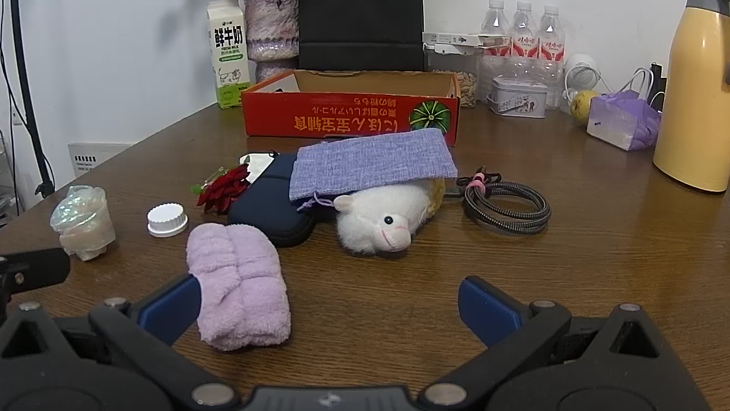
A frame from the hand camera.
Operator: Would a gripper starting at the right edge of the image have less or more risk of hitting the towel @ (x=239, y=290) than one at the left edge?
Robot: less
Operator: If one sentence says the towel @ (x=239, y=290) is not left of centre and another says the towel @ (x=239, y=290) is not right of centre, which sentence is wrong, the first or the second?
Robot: the first
